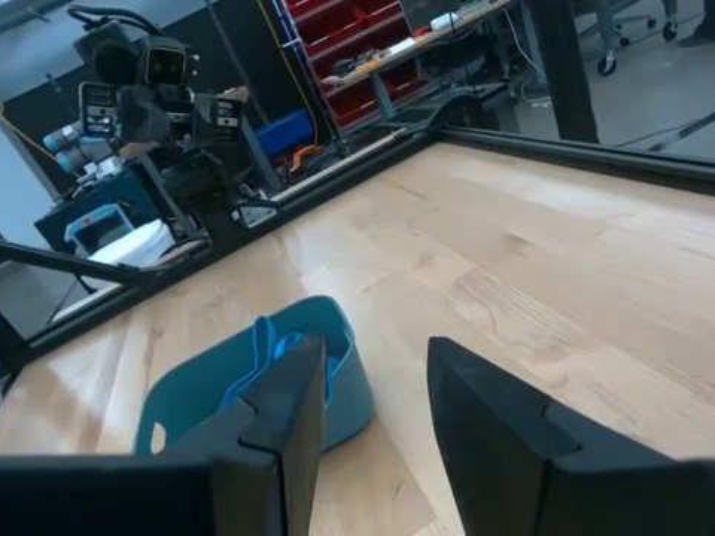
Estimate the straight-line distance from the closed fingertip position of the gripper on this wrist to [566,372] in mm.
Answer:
219

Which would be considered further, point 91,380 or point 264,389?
point 91,380

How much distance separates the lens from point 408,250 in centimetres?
50.2

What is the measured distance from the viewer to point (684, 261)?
0.328 meters

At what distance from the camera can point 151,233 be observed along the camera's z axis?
91.09 inches

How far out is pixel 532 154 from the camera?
1.852 feet

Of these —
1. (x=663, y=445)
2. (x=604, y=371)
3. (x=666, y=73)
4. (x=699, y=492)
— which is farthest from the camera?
(x=666, y=73)

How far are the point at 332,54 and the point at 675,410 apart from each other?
145.44 inches

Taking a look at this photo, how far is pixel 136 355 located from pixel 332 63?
11.151 feet

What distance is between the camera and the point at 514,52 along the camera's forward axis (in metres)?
3.750

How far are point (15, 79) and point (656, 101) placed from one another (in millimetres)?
4512

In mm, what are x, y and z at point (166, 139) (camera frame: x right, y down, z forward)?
(-214, -144, 530)

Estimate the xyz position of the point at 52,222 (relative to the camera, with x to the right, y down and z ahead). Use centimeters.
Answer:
(-164.3, -24.5, 251.3)

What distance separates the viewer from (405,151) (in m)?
0.771

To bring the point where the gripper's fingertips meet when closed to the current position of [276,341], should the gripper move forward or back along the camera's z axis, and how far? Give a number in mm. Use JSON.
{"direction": "forward", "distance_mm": 250}

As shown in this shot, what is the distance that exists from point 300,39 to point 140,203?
5.605 feet

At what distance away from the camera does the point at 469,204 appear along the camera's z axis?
0.532 metres

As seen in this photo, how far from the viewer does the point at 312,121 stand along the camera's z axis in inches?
145.25

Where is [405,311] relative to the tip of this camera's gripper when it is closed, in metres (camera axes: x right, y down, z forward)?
(0.035, 0.018, 0.301)

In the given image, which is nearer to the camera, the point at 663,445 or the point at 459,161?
the point at 663,445

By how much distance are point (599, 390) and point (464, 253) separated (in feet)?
0.661

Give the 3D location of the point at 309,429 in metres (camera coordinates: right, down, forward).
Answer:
(-0.008, 0.026, 0.078)

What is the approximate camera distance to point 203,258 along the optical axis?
72.4 cm

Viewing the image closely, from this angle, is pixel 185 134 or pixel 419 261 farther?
pixel 185 134

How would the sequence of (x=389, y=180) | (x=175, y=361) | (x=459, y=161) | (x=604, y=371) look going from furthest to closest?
(x=389, y=180), (x=459, y=161), (x=175, y=361), (x=604, y=371)

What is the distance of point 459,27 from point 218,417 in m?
3.863

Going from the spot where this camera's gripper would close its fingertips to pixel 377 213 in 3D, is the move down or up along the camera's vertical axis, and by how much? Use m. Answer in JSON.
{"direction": "up", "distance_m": 0.089}
